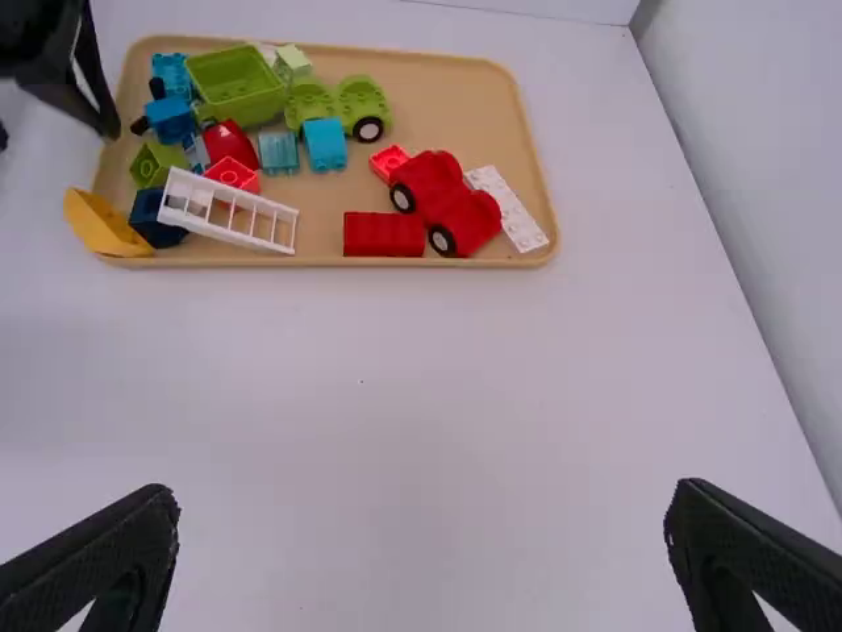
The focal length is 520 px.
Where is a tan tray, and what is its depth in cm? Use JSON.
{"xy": [454, 104], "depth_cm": 52.2}
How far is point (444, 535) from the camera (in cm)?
32.6
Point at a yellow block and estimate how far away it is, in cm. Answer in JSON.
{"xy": [100, 227], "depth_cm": 35.0}
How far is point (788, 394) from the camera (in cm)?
44.2
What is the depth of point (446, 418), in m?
0.365
